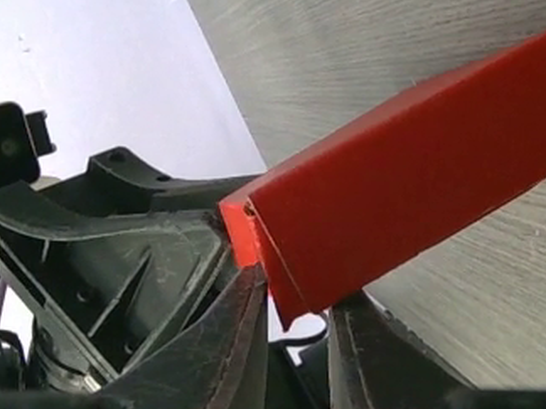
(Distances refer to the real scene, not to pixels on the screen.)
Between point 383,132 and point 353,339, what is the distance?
0.132 ft

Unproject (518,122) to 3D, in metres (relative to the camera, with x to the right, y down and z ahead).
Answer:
(0.047, -0.016, 0.124)

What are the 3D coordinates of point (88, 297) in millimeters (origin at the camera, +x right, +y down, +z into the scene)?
(-74, 37, 268)

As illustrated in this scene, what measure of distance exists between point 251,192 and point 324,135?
0.277 meters

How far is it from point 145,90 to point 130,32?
62 millimetres

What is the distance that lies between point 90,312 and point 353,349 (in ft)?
0.619

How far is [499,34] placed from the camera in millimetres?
166

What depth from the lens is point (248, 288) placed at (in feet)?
0.428

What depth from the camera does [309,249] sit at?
0.121 m

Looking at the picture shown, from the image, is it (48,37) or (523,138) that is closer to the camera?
(523,138)

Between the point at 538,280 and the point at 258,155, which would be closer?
the point at 538,280

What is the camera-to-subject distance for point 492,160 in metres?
0.124

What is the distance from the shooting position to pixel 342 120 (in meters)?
0.340

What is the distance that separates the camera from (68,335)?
0.274 m

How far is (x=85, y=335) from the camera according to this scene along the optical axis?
259 millimetres

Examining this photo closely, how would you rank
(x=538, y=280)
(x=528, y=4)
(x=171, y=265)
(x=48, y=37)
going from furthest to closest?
(x=48, y=37) > (x=171, y=265) > (x=538, y=280) > (x=528, y=4)

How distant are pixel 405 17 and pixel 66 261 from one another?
16.4cm

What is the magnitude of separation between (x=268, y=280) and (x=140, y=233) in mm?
125

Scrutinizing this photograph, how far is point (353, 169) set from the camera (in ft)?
0.396

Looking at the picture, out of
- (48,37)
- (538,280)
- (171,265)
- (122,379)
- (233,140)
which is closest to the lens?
(122,379)

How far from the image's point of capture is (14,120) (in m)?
0.316

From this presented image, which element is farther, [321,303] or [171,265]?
[171,265]

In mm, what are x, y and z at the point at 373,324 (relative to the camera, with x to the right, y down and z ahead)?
(17, 20, 109)
